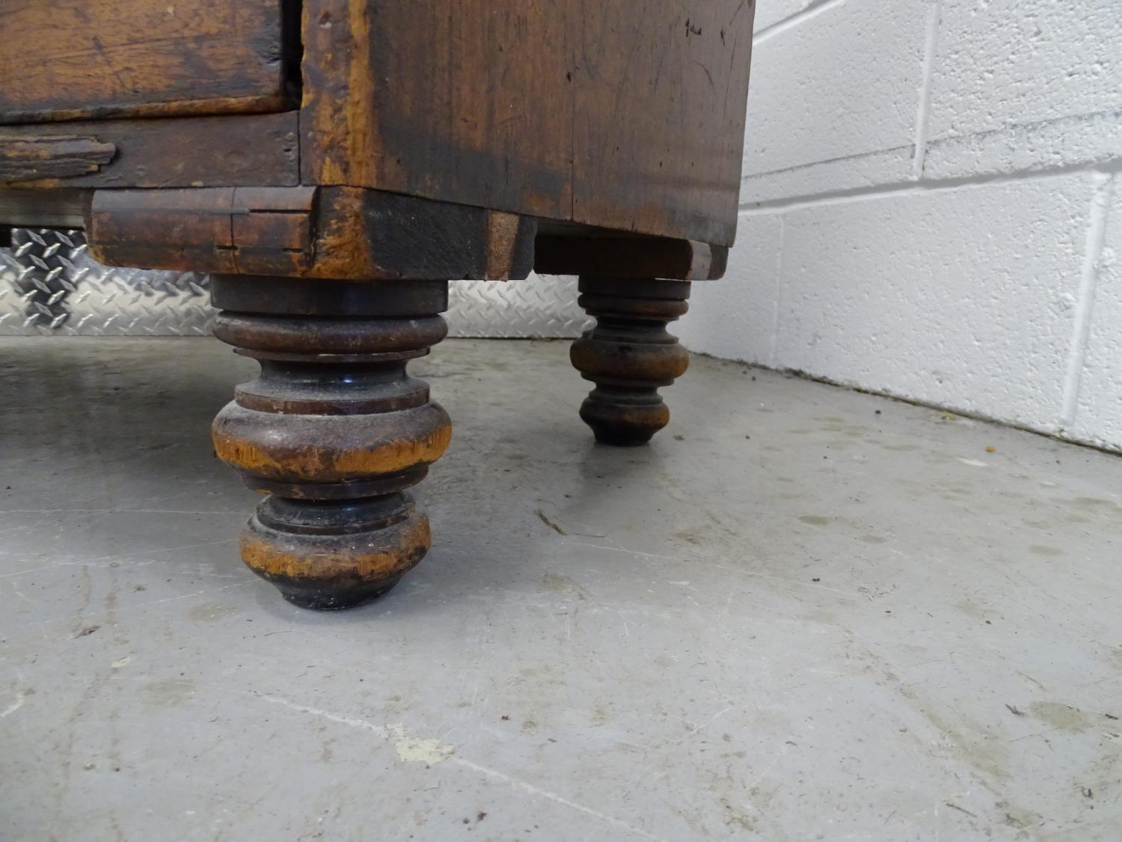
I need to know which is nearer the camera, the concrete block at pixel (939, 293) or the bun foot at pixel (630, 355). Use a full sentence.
In the depth comparison of the concrete block at pixel (939, 293) and the bun foot at pixel (630, 355), the closer one is the bun foot.
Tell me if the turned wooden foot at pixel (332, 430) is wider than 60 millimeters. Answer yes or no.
Yes.
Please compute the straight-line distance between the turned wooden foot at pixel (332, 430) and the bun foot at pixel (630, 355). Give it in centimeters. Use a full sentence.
The actual distance between the turned wooden foot at pixel (332, 430) and the bun foot at pixel (630, 355) is close to 39.8 centimeters.
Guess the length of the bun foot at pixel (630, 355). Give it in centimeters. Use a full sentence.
End to end, the bun foot at pixel (630, 355) spans about 13.5 centimeters.
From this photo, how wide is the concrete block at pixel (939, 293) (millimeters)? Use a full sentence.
The span of the concrete block at pixel (939, 293) from edge to edge is 324 millimeters.
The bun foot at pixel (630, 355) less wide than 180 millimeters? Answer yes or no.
Yes.
